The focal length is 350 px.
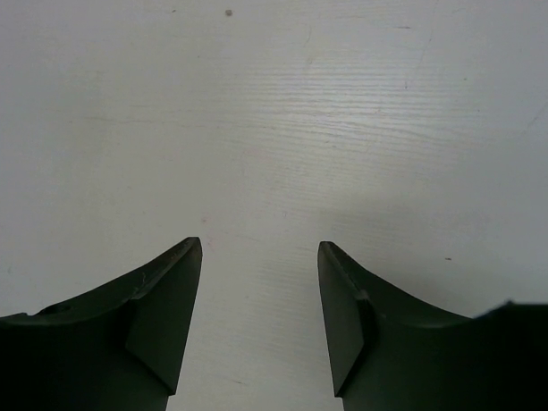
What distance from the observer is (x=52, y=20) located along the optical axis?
37.3cm

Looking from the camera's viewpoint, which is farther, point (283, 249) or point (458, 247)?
point (283, 249)

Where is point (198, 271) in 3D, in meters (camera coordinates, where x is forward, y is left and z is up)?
(0.158, 0.034, -0.030)

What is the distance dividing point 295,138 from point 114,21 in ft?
0.736

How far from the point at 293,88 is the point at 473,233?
177 millimetres

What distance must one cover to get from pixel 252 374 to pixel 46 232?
0.901 feet

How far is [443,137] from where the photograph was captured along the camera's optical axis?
0.255 metres

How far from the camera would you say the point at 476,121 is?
248 mm

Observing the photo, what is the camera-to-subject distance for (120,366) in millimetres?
74

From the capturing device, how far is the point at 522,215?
0.788 feet

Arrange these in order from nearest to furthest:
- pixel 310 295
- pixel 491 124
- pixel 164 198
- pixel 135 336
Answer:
pixel 135 336, pixel 491 124, pixel 310 295, pixel 164 198

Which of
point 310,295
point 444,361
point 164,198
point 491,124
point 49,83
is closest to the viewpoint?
point 444,361

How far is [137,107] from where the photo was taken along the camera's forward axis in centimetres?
34.0

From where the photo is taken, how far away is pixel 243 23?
30.2 cm

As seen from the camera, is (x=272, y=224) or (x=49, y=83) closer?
(x=272, y=224)

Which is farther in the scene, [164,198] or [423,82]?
[164,198]

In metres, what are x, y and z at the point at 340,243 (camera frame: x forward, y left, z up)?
(0.281, -0.053, -0.031)

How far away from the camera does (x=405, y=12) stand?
0.261 metres

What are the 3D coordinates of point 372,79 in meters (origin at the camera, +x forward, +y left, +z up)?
(0.269, -0.075, 0.097)

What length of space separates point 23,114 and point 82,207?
5.27 inches

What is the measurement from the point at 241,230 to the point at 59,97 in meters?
0.252

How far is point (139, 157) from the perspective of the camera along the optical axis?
341 mm

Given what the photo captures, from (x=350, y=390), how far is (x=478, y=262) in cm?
20.3
